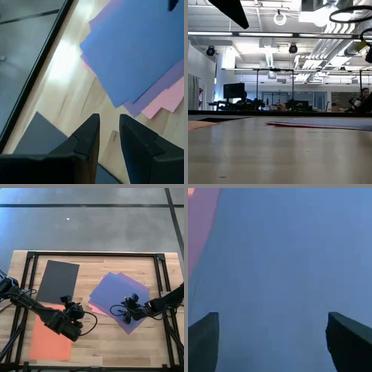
In this image, the depth of the blue sheet @ (327, 235) is roughly 0.18 m.
The direct distance between the blue sheet @ (327, 235) and pixel (259, 190) works out to 0.07 m.
As the crow flies, pixel (219, 352) to pixel (364, 245) is 0.12 m.
From the lens, pixel (205, 253) is about 0.16 m away.
Of pixel (222, 308) and pixel (259, 190), the more distant from the viewpoint is pixel (259, 190).
